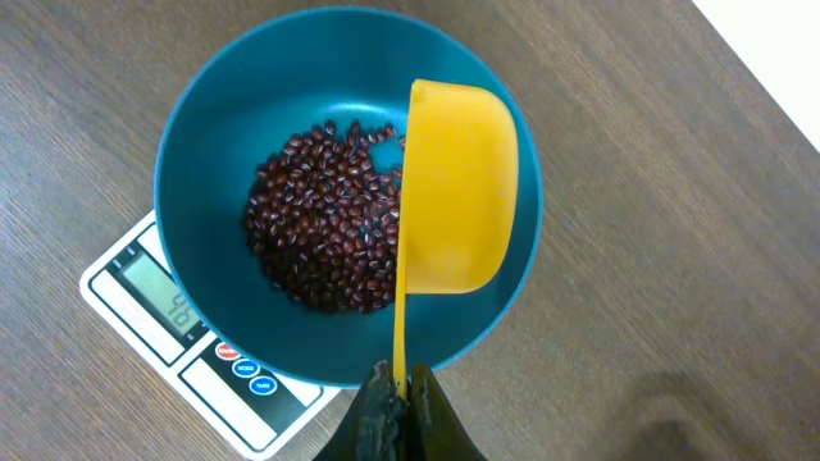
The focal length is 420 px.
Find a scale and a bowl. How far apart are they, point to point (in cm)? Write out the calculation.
Scale: pixel (258, 405), depth ~ 24.5 cm
Bowl: pixel (328, 63), depth ~ 21.3 cm
Gap in the image plane ~ 19.5 cm
Depth gap = 24.5 - 21.3 = 3.2 cm
Total distance = sqrt(gap in the image plane**2 + depth gap**2) = sqrt(19.5**2 + 3.2**2) = 19.8 cm
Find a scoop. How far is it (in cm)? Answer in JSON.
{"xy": [459, 179], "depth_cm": 10.6}
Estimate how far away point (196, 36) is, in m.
0.276
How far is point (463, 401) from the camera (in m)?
0.285
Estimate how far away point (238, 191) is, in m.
0.222
